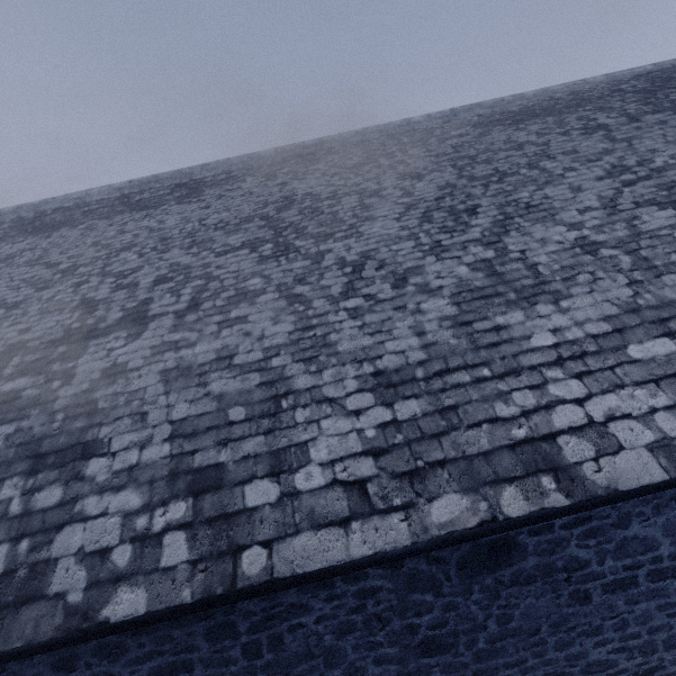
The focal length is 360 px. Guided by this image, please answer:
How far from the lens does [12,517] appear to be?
375cm

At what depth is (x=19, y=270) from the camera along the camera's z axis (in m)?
7.19

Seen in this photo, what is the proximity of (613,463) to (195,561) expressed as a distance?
4.09 meters

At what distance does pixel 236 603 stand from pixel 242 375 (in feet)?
7.97

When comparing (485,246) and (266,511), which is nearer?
(266,511)

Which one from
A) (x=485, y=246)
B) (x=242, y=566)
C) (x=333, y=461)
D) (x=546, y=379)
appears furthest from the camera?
(x=485, y=246)

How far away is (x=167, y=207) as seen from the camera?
8177 mm

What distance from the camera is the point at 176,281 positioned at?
6.17 meters

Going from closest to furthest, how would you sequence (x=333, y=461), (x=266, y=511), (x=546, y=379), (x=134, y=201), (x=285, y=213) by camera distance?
(x=266, y=511), (x=333, y=461), (x=546, y=379), (x=285, y=213), (x=134, y=201)

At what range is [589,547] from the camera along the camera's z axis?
359cm

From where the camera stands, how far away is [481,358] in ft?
14.5

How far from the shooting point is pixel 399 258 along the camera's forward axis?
5.78 meters

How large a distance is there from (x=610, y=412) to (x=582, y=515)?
1109 mm

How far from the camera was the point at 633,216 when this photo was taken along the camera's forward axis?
19.1 feet

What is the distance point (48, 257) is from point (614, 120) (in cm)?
1231

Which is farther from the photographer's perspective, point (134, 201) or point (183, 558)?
point (134, 201)

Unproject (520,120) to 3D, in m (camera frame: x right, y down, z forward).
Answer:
(4.25, -5.07, 8.62)

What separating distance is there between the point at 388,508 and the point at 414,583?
792 millimetres

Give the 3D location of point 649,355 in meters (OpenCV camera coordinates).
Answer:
(3.58, 0.21, 4.22)

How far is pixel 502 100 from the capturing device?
30.8 ft

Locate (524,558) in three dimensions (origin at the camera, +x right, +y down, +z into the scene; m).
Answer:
(1.84, 2.18, 3.54)

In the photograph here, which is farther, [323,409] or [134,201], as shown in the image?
[134,201]

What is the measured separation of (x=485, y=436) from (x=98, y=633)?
405 centimetres
